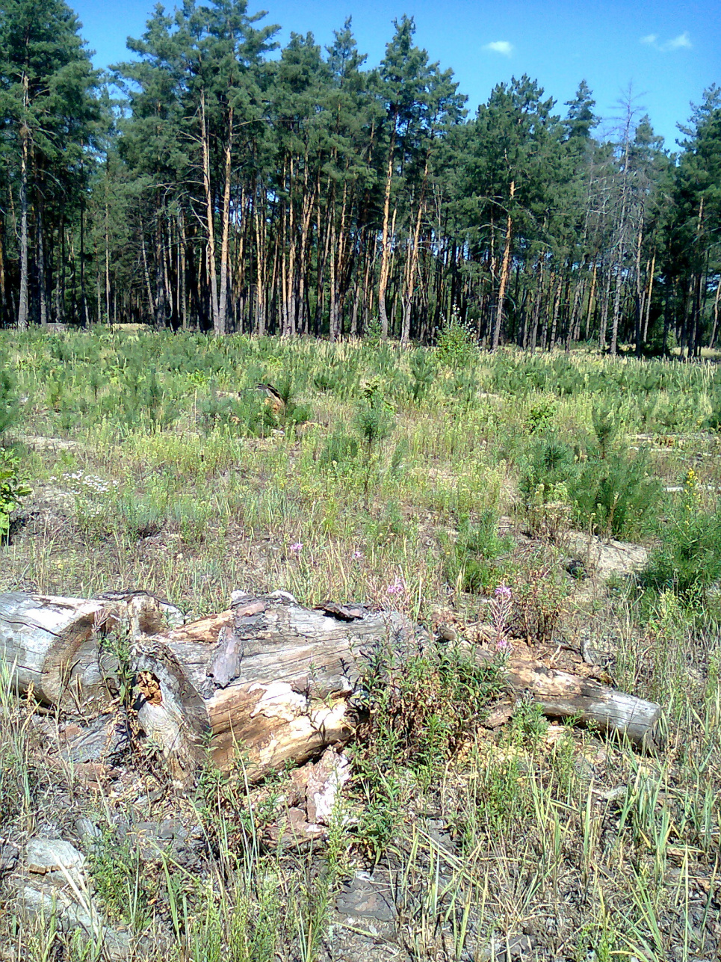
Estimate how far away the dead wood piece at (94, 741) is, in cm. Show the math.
Opposite edges: (61, 758), (126, 727)
Real size ≈ 30.1 cm
Size in the image = √((126 - 61)² + (758 - 727)²) = 72 px
Focal length ≈ 660 px
Depth = focal length × real size / size in the image = 660 × 30.1 / 72 = 275.9 cm
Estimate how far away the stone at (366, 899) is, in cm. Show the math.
Opposite edges: (336, 901), (393, 901)
Real size ≈ 18.3 cm
Size in the image = 393 - 336 = 57 px
Depth = focal length × real size / size in the image = 660 × 18.3 / 57 = 211.9 cm
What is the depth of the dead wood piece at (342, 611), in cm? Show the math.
Opposite edges: (313, 607), (365, 614)
Real size ≈ 24.0 cm
Size in the image = √((365 - 313)² + (614 - 607)²) = 52 px
Depth = focal length × real size / size in the image = 660 × 24.0 / 52 = 304.6 cm
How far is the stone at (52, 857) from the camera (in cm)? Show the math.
Opposite edges: (26, 857), (85, 857)
Real size ≈ 19.5 cm
Size in the image = 85 - 26 = 59 px
Depth = focal length × real size / size in the image = 660 × 19.5 / 59 = 218.1 cm
